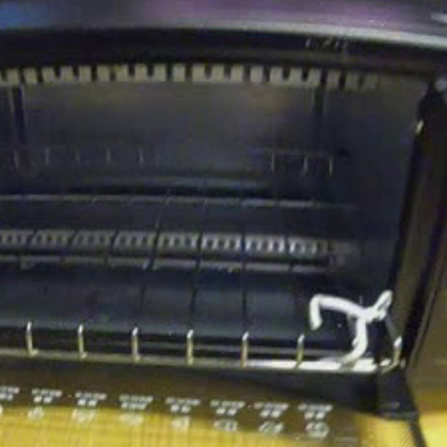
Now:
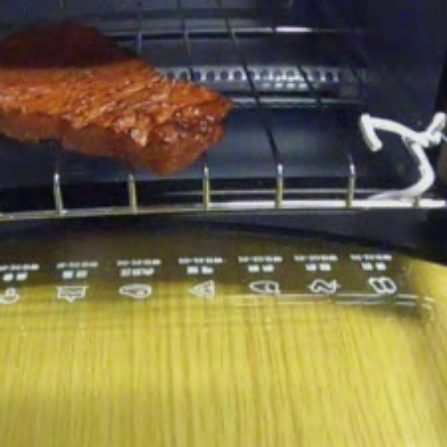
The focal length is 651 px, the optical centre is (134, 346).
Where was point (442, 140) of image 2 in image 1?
[382, 315]
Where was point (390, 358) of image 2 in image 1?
out of view
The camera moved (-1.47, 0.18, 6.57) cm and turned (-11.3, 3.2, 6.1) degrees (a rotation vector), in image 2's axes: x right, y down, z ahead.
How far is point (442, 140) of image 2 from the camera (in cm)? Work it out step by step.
In image 1: (382, 315)
Lens distortion: too large to triangulate
Depth by eye: about 18.8 cm
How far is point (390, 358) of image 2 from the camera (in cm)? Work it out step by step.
In image 1: out of view, so can't triangulate
Depth by eye: about 20.1 cm
